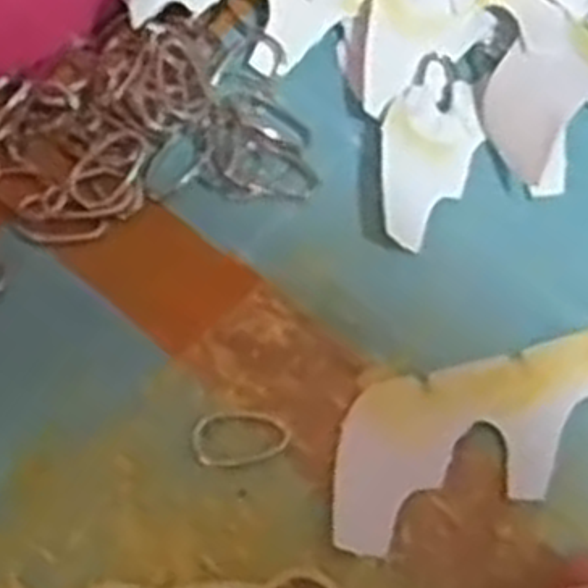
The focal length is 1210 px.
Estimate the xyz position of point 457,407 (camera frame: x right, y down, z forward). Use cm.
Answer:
(5.8, 4.0, 42.1)

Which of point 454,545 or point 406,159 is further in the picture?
point 406,159

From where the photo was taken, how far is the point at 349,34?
0.489 metres

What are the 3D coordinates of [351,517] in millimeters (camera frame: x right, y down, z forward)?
(19, 76, 404)

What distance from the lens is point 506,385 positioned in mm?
426

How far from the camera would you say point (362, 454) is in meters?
0.410

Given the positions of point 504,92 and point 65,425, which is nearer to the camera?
point 65,425

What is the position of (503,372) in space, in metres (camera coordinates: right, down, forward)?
(0.075, 0.028, 0.428)

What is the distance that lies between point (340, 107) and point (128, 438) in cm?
15.5

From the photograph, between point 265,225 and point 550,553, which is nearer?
point 550,553

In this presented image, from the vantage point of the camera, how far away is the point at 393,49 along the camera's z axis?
0.475 meters

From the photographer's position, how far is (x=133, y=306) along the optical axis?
44.3 centimetres

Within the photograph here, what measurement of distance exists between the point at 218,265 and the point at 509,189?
0.115 meters

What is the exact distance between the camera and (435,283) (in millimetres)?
448

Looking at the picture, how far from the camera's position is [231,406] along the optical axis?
0.424 m

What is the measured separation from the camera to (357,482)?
40.8cm

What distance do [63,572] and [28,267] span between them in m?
0.114

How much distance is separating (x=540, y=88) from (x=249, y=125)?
10.9 centimetres

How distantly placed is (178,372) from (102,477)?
0.046 metres

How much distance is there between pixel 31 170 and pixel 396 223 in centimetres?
13.7

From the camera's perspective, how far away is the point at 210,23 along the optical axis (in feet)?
1.624
